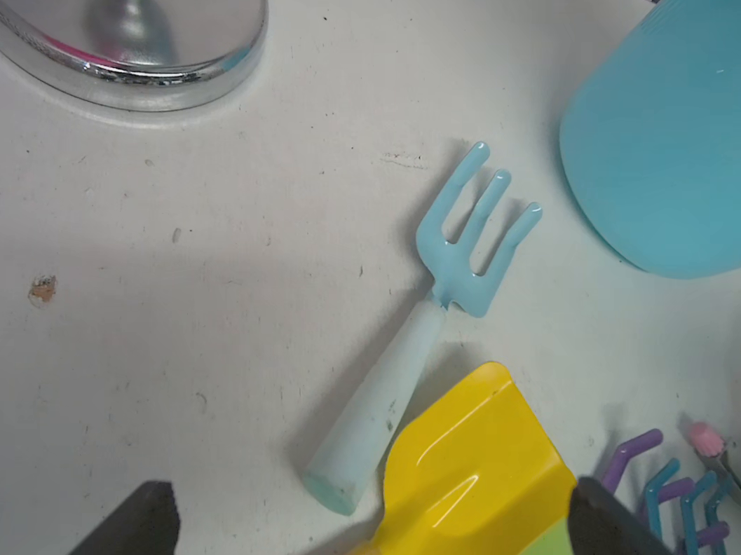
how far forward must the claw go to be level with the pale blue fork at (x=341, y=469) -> 6.6 centimetres
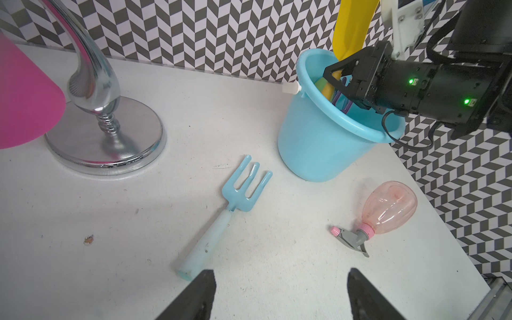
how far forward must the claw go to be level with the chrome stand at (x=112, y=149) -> 19.8 centimetres
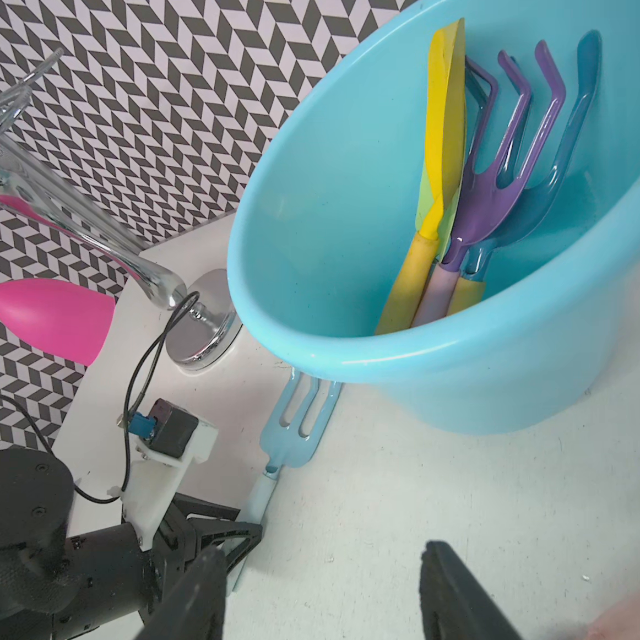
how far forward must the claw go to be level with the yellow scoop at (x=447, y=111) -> 18.2 centimetres
